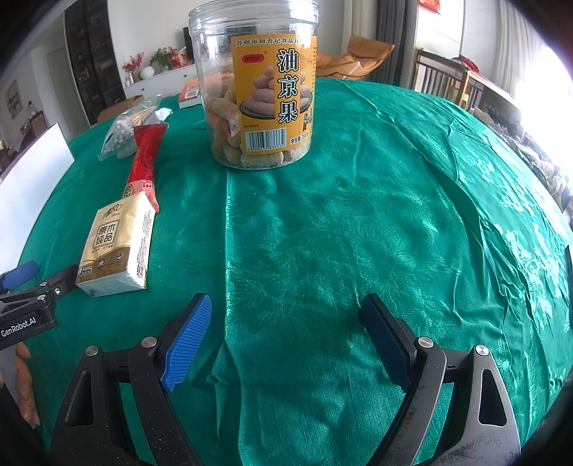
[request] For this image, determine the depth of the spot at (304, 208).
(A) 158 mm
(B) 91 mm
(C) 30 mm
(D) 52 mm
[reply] (A)
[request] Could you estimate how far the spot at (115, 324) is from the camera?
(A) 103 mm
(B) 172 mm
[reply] (A)
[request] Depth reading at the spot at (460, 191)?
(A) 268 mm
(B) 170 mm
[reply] (B)
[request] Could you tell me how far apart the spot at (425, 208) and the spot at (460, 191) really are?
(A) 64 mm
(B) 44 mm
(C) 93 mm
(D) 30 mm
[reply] (A)
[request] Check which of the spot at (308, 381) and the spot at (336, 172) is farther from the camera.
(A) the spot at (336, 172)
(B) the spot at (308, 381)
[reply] (A)
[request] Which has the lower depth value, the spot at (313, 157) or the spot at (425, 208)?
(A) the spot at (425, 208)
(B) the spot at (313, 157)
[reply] (A)
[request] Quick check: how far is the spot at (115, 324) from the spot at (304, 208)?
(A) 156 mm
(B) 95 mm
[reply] (A)
